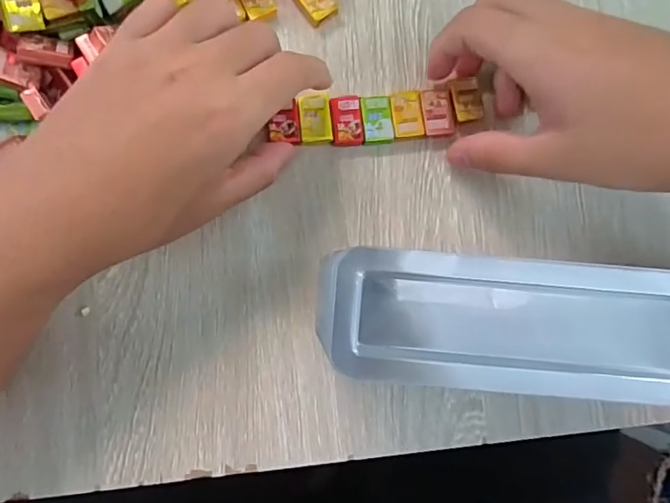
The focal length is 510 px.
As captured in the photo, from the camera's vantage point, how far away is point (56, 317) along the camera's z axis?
260mm

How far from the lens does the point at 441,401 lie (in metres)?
0.28

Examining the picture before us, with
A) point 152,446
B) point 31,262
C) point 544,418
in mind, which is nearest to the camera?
point 31,262

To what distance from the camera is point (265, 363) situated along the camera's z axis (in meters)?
0.27

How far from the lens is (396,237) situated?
283 mm

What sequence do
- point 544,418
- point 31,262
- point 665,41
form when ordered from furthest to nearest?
point 544,418, point 665,41, point 31,262

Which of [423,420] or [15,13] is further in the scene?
[423,420]

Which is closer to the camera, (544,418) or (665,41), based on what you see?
(665,41)

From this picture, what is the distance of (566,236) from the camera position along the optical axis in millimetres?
295

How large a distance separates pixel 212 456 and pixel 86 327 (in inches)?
3.64

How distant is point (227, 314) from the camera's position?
10.64 inches

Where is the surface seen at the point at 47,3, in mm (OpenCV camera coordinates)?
(-142, -123, 232)

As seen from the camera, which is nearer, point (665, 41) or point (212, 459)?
point (665, 41)

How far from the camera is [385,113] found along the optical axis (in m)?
0.28

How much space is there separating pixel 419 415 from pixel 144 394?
14.3 centimetres

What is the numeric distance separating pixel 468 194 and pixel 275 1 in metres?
0.15

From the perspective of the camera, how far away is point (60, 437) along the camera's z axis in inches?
10.14

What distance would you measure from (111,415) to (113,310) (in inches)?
2.06

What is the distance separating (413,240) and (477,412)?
0.10 m

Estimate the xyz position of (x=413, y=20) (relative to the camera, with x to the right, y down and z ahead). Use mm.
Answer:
(45, -135, 291)

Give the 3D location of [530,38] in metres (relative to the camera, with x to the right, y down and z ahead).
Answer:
(0.085, -0.094, 0.224)

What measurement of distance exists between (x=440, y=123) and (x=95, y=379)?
8.93 inches

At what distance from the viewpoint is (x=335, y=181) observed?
28.0 centimetres
